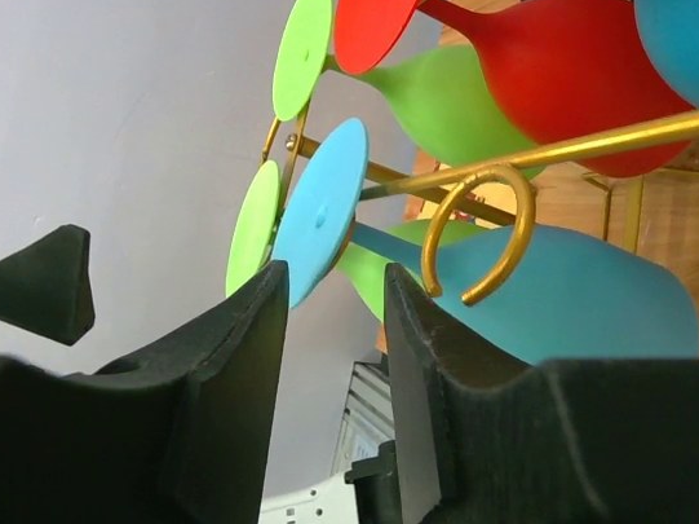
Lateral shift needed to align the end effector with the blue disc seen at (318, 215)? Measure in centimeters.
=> left: 0.7 cm
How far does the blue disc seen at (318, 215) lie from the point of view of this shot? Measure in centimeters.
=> 18.3 cm
